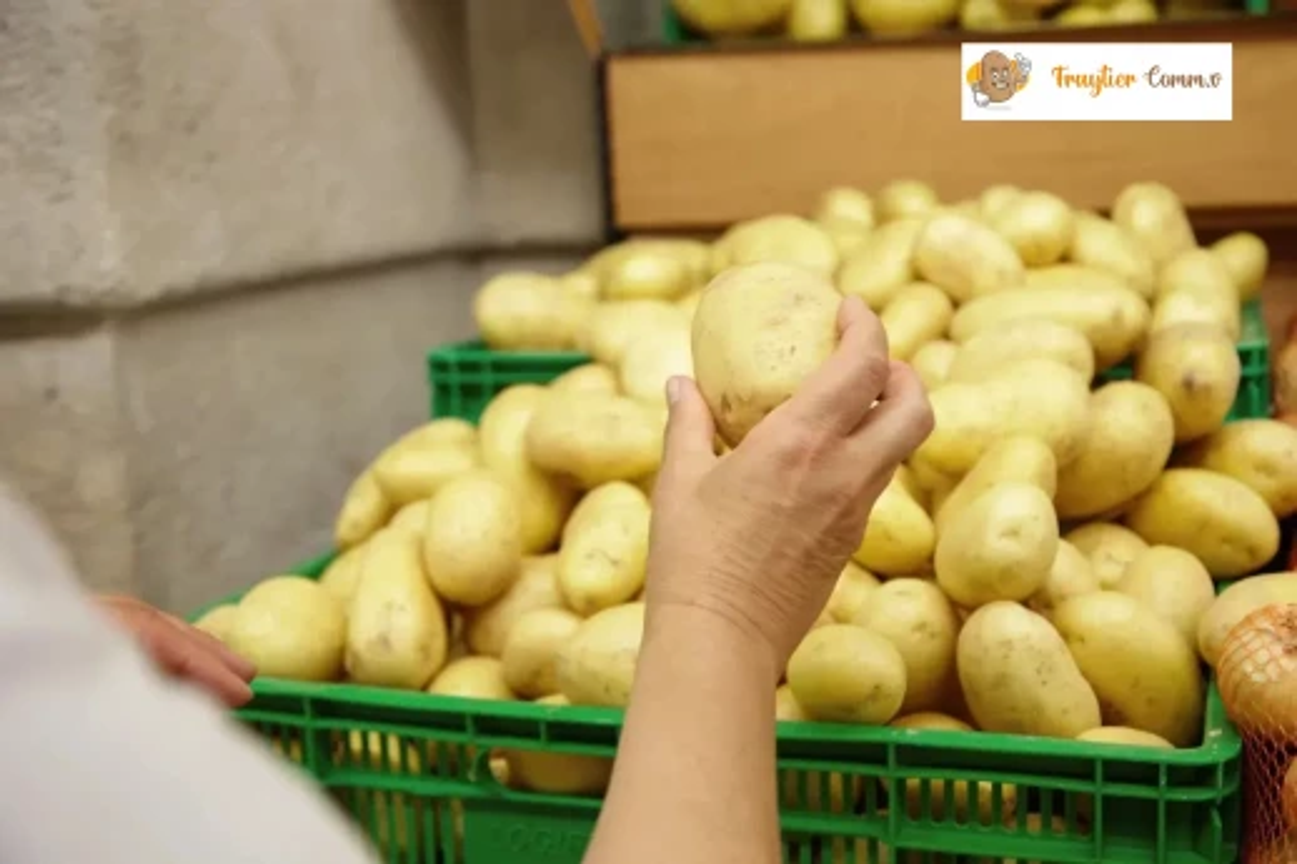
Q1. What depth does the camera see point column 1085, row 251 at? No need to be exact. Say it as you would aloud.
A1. One hundred thirty-two centimetres.

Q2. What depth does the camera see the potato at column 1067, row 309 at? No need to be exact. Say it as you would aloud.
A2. One hundred twenty centimetres.

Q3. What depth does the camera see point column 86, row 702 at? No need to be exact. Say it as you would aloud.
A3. Sixty-two centimetres.

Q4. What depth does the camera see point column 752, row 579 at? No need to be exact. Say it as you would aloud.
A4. Eighty-four centimetres.

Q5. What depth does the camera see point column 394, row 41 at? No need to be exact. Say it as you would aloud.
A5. One hundred sixty-two centimetres.

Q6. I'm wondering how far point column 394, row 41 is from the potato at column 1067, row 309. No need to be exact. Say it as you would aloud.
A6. Sixty-three centimetres.

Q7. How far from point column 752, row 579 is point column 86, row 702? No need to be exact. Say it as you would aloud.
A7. Thirty centimetres.

